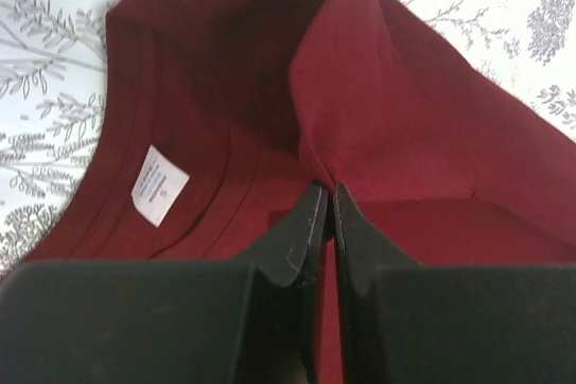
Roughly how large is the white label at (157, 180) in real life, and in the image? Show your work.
True size ≈ 3.1 cm
Edges: (139, 210), (169, 162)
Apparent size = √((169 − 139)² + (210 − 162)²) = 57 px
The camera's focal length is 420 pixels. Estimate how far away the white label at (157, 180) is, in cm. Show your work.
Depth = focal length × true size ÷ apparent size = 420 × 3.1 ÷ 57 = 22.8 cm
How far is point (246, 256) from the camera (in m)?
0.08
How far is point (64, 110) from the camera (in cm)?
20.5
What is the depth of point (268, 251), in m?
0.08
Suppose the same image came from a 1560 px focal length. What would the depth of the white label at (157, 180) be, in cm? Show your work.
Depth = focal length × true size ÷ apparent size = 1560 × 3.1 ÷ 57 = 84.8 cm
